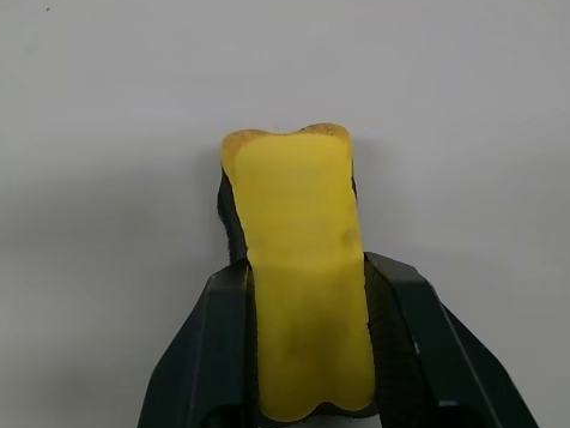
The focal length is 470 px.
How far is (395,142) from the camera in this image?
139 mm

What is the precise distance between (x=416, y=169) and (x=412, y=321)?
7.1cm

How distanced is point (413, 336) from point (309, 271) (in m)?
0.028

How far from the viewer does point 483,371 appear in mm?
66

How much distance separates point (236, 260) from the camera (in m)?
0.096

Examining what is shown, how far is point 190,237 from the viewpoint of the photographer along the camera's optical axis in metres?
0.124

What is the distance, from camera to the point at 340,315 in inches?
3.52

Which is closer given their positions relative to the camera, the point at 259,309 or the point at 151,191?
the point at 259,309

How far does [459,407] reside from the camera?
0.203 ft

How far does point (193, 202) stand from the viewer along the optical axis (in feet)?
0.425

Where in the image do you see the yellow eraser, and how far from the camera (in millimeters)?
(299, 261), 92 millimeters

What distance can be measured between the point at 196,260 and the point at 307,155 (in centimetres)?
4.1

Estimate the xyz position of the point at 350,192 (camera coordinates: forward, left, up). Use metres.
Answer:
(0.104, -0.014, 0.005)

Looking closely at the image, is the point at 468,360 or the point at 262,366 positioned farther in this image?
the point at 262,366

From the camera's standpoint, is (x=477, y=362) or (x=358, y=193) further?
(x=358, y=193)

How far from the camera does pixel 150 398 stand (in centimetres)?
6.2

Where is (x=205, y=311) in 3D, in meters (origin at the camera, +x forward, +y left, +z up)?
(0.074, 0.013, -0.015)

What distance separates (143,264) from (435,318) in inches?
3.04
